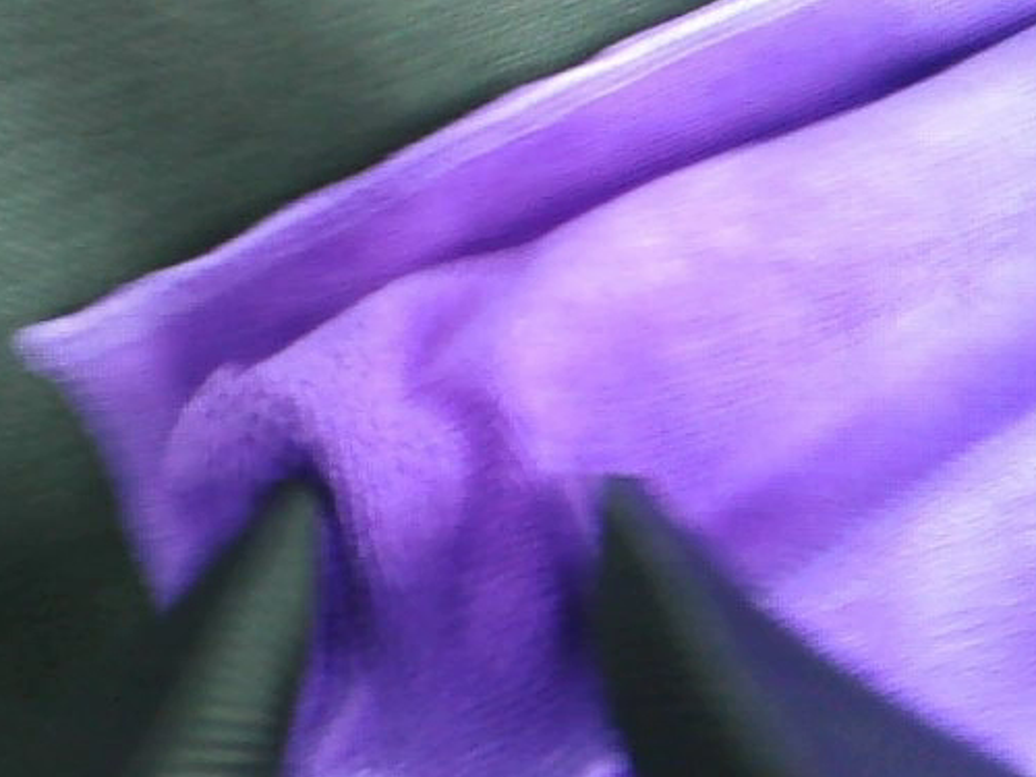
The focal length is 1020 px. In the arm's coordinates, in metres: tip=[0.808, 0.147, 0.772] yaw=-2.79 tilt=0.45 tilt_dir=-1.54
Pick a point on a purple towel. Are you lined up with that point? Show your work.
Purple towel: pixel (773, 266)
Where the gripper would land: (449, 552)
Offset right in the picture ≈ 0.048 m
Offset up in the picture ≈ 0.037 m
Picture right, in the arm's axes = (cos(yaw), sin(yaw)) = (cos(-2.79), sin(-2.79)) = (-0.939, -0.344)
Picture up, in the arm's axes = (-sin(yaw), cos(yaw)) = (0.344, -0.939)
Move = offset right * picture right + offset up * picture up = 0.048 * (-0.939, -0.344) + 0.037 * (0.344, -0.939) = (-0.032, -0.051) m
Goal = tip + move = (0.808, 0.147) + (-0.032, -0.051) = (0.776, 0.096) m
Distance to move = sqrt((-0.032)^2 + (-0.051)^2) = 0.060 m
Lined up (within 0.02 m)? 0.060 >= 0.02, so no
